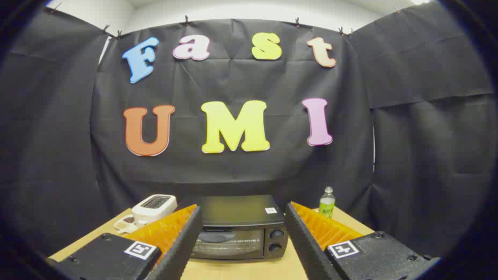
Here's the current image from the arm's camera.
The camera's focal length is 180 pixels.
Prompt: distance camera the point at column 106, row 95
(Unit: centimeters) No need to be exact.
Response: 81 centimeters

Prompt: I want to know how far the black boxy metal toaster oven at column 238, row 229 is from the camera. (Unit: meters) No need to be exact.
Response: 0.39 meters

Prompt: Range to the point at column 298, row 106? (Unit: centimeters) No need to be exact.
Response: 95 centimeters

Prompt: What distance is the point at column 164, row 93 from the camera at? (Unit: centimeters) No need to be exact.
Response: 89 centimeters

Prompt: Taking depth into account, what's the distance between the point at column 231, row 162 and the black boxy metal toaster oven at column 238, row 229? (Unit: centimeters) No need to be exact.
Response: 50 centimeters

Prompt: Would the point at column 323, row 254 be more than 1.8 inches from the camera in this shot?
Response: yep

